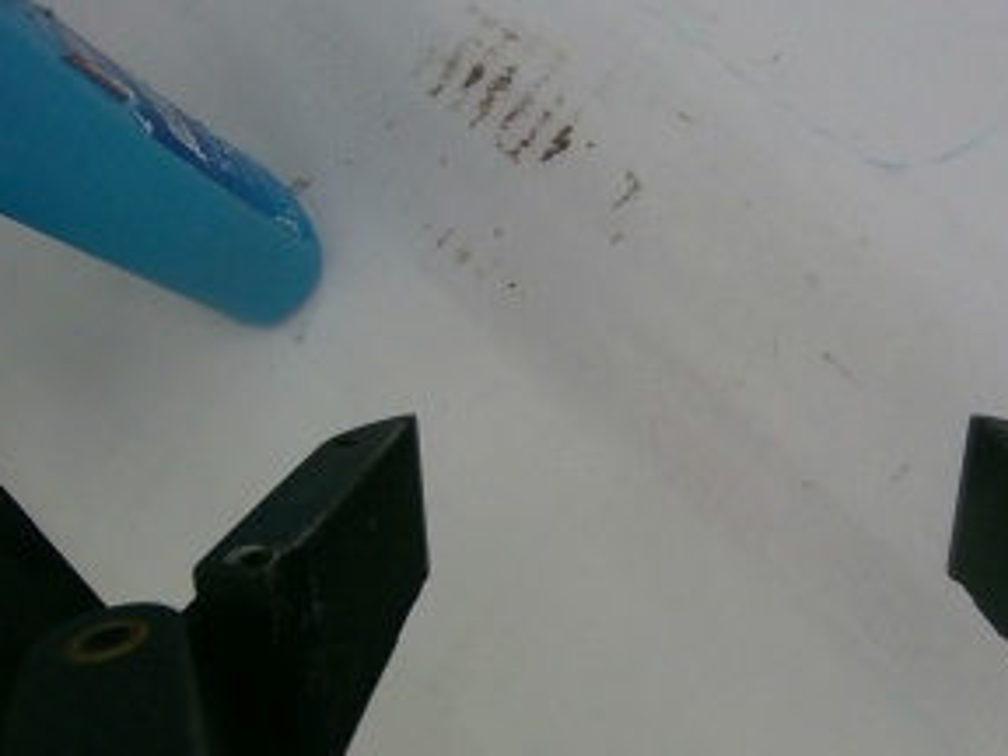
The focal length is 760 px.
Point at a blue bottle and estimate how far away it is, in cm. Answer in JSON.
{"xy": [19, 120], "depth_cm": 16.6}
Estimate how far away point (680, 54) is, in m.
0.279
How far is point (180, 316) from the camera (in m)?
0.291
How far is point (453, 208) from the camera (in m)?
0.282
